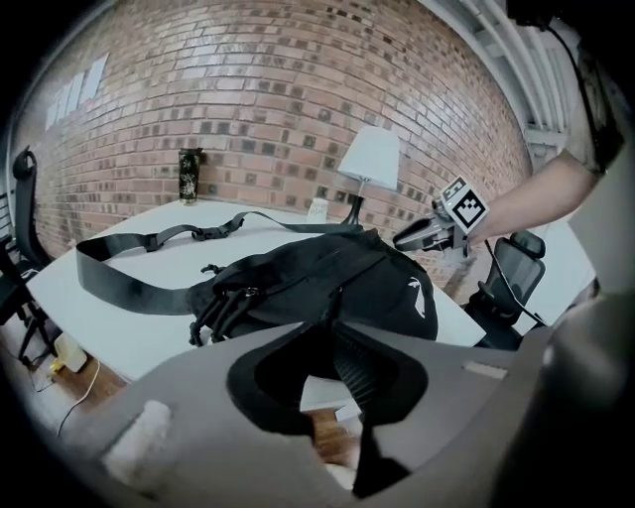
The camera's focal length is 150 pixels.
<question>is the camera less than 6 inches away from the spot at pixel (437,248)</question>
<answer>no</answer>
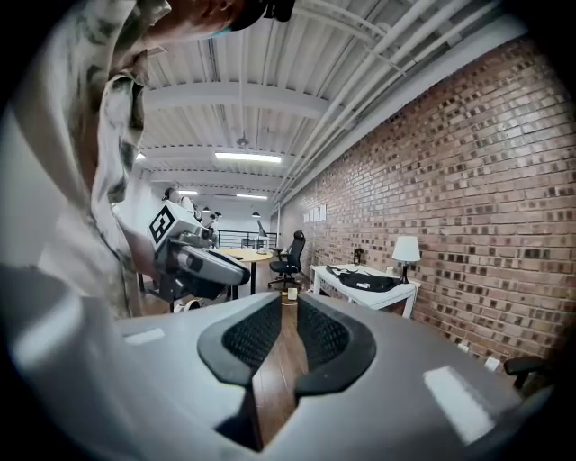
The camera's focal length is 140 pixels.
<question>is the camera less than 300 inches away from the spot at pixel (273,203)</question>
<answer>yes</answer>
